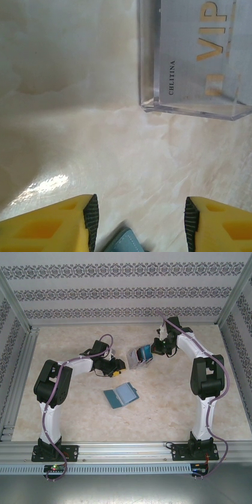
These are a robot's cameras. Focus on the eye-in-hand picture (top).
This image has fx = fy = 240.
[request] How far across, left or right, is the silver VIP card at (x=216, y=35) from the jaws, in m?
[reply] The off-center distance of the silver VIP card at (x=216, y=35) from the gripper centerline is 0.035 metres right.
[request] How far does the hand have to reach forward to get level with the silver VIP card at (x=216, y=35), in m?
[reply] The forward distance from the fingertips along the approach axis to the silver VIP card at (x=216, y=35) is 0.049 metres.
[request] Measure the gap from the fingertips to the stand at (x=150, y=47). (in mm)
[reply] The distance from the fingertips to the stand at (x=150, y=47) is 80 millimetres.
